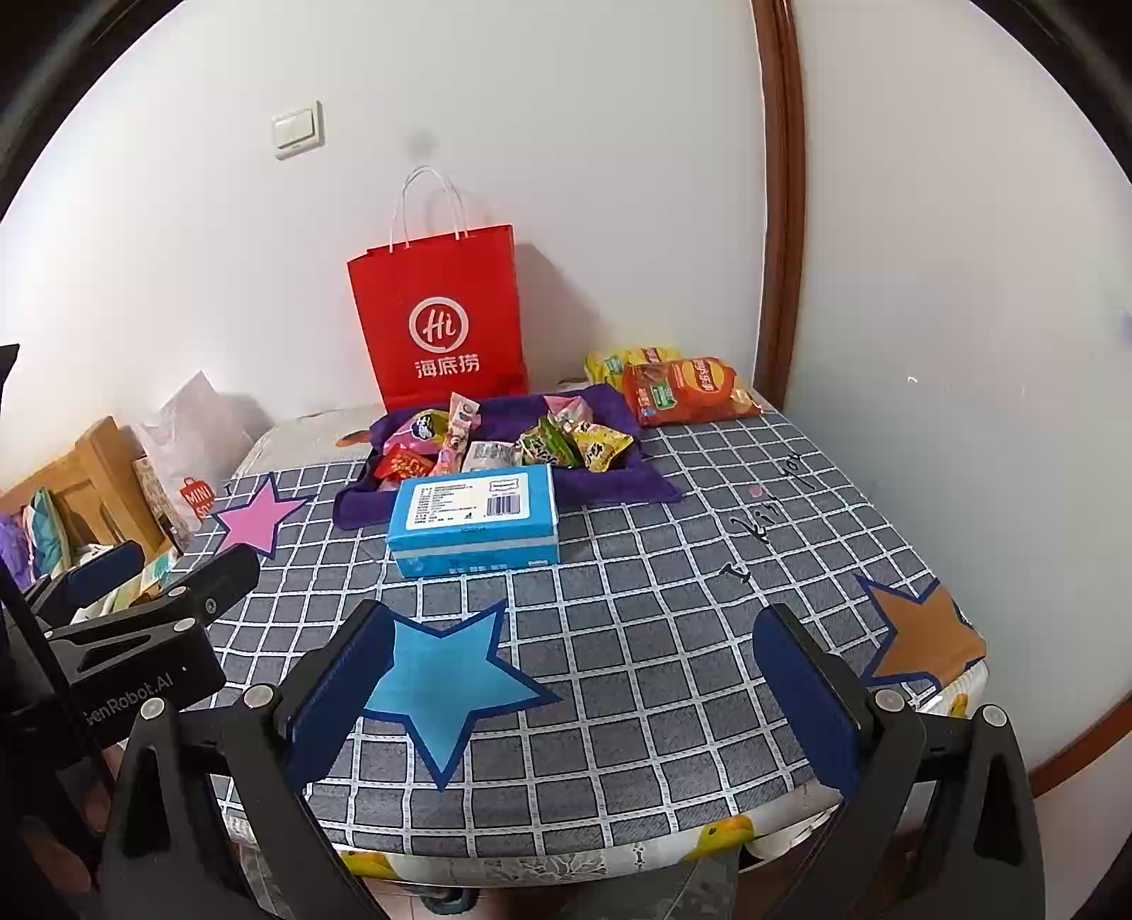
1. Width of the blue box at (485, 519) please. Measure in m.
Maybe 0.097 m.
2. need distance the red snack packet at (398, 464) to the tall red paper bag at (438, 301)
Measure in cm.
roughly 23.1 cm
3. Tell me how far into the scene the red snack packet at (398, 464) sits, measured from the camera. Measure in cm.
47.2 cm, roughly.
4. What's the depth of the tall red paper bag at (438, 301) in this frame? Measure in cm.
53.1 cm from the camera.
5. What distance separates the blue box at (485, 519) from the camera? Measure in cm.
Looks like 37.4 cm.
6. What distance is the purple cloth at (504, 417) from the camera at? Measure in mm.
Depth: 607 mm.
